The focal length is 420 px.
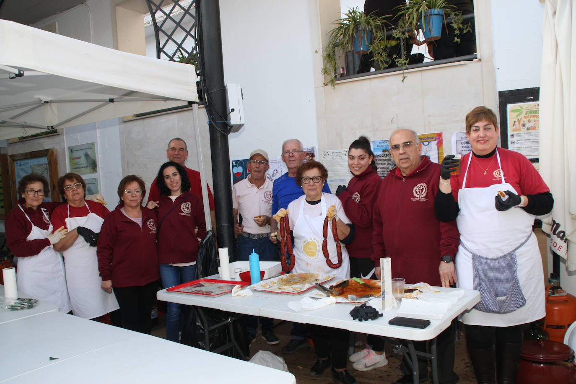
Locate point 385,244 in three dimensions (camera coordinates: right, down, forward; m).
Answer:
(0.75, 0.40, 3.23)

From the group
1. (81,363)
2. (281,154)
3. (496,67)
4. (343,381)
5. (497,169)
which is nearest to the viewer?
(81,363)

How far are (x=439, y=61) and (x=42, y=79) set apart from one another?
154 inches

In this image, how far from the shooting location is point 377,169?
4.98 m

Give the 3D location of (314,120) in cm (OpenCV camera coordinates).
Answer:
(34, -91, 539)

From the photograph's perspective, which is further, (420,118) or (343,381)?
(420,118)

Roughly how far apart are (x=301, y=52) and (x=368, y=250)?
9.73 ft

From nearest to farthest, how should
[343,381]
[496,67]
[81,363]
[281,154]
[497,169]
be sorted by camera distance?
1. [81,363]
2. [497,169]
3. [343,381]
4. [496,67]
5. [281,154]

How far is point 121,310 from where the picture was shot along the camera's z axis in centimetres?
394

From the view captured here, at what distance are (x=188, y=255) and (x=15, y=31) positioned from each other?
2.26 meters

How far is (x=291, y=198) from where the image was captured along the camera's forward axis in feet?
13.7

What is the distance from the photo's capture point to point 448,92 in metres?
4.56

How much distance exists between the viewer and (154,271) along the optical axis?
157 inches

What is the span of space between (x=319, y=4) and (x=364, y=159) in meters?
2.63

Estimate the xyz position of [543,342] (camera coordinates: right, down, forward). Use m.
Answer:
(1.92, 1.13, 3.16)

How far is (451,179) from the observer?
2.97 m

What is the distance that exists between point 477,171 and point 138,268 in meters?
2.98

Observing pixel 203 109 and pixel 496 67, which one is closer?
pixel 496 67

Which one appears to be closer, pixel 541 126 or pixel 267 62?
pixel 541 126

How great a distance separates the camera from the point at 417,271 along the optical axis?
305 centimetres

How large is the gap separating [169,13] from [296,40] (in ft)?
6.04

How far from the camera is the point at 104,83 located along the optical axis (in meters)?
3.13

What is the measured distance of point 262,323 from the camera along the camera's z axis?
15.1 ft
